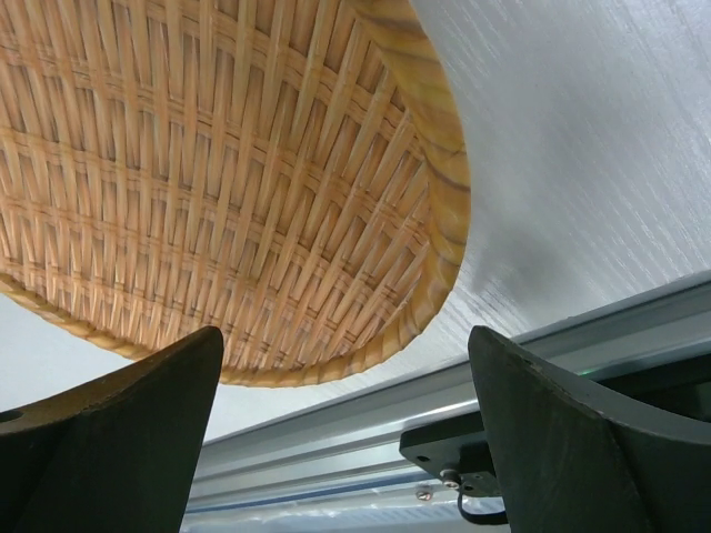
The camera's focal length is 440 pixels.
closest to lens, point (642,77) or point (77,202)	Point (642,77)
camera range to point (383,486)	29.2 cm
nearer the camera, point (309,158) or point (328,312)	Point (309,158)
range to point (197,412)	12.3 cm
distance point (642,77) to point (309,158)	7.8 cm
